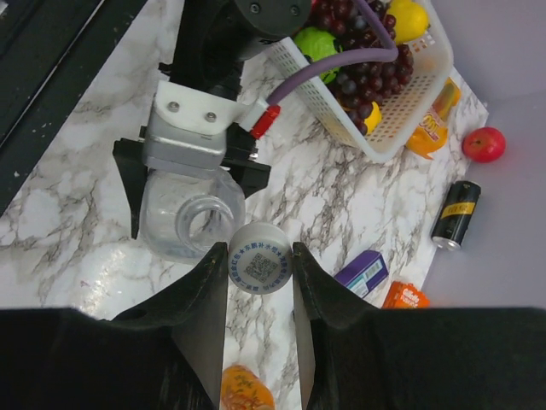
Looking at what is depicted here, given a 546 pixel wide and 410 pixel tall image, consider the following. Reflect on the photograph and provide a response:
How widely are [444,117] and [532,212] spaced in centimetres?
24.8

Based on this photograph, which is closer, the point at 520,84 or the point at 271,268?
the point at 271,268

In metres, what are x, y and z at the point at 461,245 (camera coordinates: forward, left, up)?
(0.703, -0.395, -0.082)

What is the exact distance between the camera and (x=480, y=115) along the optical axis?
2.585ft

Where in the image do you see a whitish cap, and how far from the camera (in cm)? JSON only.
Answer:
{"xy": [260, 265], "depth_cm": 14.1}

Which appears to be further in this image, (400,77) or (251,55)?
(400,77)

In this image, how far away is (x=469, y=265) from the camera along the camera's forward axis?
670 millimetres

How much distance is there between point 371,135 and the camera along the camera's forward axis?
543 mm

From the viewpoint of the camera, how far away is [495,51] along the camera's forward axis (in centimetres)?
68.9

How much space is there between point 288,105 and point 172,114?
1.254 feet

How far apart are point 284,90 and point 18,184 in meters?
0.351

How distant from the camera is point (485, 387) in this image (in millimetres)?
30

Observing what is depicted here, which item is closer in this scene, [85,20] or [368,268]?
[85,20]

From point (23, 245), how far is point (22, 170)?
8.4cm

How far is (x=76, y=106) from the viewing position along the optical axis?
38.8 cm

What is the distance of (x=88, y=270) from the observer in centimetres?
40.5

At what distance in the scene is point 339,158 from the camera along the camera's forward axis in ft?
1.922

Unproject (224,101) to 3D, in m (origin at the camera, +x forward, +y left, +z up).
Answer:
(0.190, 0.029, 0.060)
